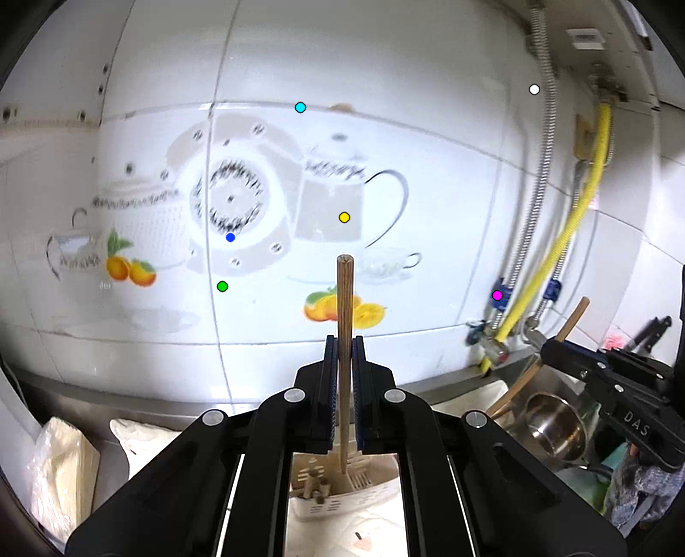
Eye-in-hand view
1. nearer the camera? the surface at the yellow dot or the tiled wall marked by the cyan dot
tiled wall marked by the cyan dot
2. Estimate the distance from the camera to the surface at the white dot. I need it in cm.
23.8
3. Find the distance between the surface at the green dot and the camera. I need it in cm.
24.6
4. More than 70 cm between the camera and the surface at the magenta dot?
Nope
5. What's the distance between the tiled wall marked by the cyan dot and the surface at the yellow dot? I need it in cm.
11.4
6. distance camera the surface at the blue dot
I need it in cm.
22.7
